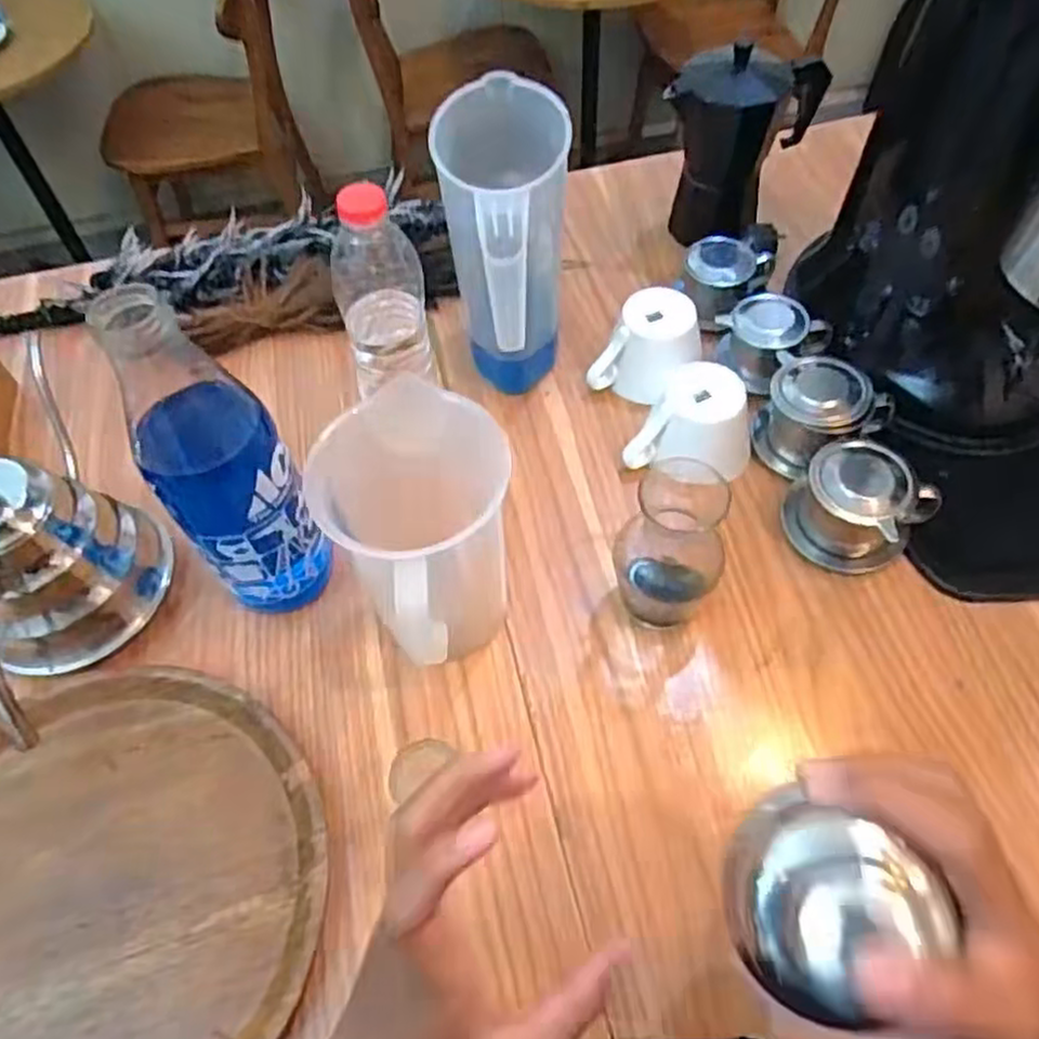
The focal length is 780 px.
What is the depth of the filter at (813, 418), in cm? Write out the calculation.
Edge pixels: (752, 451), (871, 381)
Real size ~ 11.1 cm
Size in pixels = sqrt((871 - 752)**2 + (451 - 381)**2) = 138 px
Depth = focal length * real size / size in pixels = 780 * 11.1 / 138 = 62.7 cm
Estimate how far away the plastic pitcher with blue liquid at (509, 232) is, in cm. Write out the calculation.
Edge pixels: (511, 71), (488, 382)
Real size ~ 25.3 cm
Size in pixels = sqrt((511 - 488)**2 + (382 - 71)**2) = 312 px
Depth = focal length * real size / size in pixels = 780 * 25.3 / 312 = 63.2 cm
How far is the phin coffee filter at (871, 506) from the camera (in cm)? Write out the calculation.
Edge pixels: (900, 456), (807, 562)
Real size ~ 10.4 cm
Size in pixels = sqrt((900 - 807)**2 + (562 - 456)**2) = 141 px
Depth = focal length * real size / size in pixels = 780 * 10.4 / 141 = 57.5 cm
